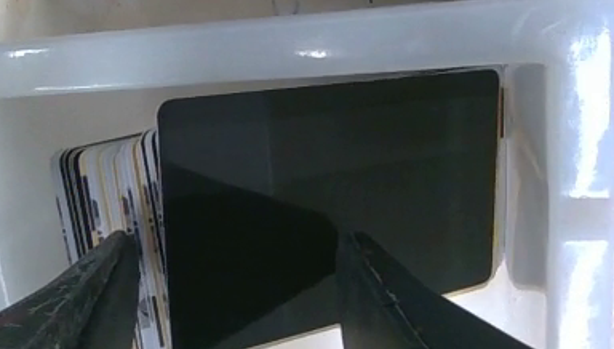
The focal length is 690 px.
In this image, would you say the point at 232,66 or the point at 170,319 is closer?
the point at 232,66

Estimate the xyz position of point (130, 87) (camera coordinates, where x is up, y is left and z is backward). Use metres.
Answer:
(0.015, 0.031, -0.120)

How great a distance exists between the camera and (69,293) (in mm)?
102

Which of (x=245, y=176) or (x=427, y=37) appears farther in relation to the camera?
(x=245, y=176)

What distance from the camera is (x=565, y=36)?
112mm

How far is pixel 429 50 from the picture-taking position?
0.11 metres

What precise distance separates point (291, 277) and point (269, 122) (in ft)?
0.12

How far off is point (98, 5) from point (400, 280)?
0.426ft

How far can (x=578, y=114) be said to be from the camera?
0.384ft

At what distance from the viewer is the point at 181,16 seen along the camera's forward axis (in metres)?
0.19

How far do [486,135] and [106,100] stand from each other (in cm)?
8.4

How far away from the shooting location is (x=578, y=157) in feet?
0.39

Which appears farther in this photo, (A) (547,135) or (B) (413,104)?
(B) (413,104)

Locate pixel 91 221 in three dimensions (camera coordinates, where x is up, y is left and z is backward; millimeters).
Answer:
(-10, 45, -140)

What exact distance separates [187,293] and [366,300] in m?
0.04

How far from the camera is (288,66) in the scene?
0.11 metres

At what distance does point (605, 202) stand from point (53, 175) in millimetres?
104

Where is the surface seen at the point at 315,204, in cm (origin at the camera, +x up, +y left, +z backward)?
(-0.6, -0.2, -14.6)

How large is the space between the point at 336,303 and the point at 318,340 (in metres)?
0.06

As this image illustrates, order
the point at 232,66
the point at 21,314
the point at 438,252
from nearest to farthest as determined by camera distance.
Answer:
the point at 21,314 < the point at 232,66 < the point at 438,252

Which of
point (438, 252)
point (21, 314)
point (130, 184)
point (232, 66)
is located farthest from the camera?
point (438, 252)

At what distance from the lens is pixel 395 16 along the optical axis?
11.1cm

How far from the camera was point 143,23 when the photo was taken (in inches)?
7.69
